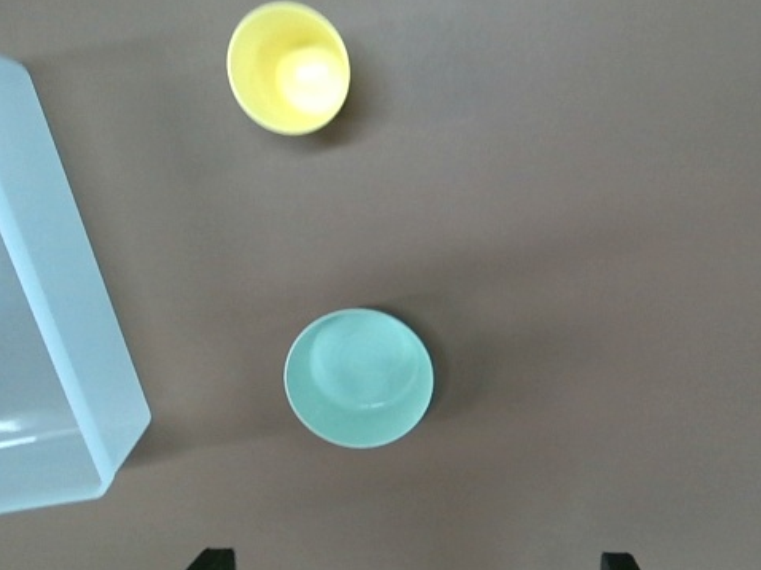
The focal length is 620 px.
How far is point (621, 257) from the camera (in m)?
0.512
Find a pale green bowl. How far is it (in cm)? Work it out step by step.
Location: (357, 378)
Opposite edges: (284, 378), (432, 378)
Span in the image = 432 − 284 = 148 px
Physical span ≈ 12.2 cm
Distance from the camera = focal length × physical span / span in the image = 620 × 12.2 / 148 = 51.1 cm
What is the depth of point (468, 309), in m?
0.521
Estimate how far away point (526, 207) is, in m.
0.495
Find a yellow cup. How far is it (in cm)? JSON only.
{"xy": [287, 62], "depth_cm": 44.9}
